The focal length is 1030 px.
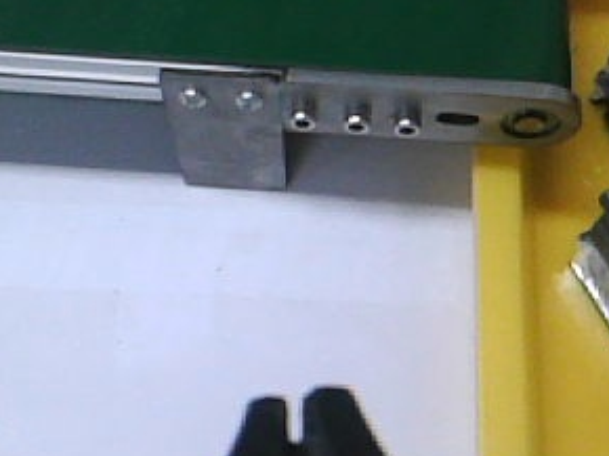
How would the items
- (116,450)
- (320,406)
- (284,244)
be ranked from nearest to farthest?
1. (320,406)
2. (116,450)
3. (284,244)

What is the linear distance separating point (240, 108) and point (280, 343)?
77mm

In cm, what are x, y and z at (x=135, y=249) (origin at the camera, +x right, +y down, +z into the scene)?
(-5.4, 0.7, 32.9)

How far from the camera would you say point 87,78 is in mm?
281

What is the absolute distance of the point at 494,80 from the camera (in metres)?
0.273

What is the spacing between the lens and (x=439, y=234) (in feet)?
1.089

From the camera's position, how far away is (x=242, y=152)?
31.2 cm

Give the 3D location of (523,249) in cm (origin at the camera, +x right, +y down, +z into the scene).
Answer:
(6.4, 0.6, 30.1)

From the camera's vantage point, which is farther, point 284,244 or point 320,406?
point 284,244

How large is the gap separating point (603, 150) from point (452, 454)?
113mm

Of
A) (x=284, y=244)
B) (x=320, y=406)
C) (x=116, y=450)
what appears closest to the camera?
(x=320, y=406)

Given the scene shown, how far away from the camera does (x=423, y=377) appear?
31.4cm

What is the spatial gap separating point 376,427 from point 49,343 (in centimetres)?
10.2

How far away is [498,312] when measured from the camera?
0.292m

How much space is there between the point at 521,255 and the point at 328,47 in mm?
83

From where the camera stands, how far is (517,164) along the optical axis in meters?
0.308

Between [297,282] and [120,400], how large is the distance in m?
0.064

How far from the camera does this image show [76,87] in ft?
0.934

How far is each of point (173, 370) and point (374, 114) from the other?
0.100m

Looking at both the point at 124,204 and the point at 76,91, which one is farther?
the point at 124,204

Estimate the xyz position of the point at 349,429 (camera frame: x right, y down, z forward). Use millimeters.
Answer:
(4, 20, 103)

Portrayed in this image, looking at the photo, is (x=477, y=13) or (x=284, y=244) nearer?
(x=477, y=13)

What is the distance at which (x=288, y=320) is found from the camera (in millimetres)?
321
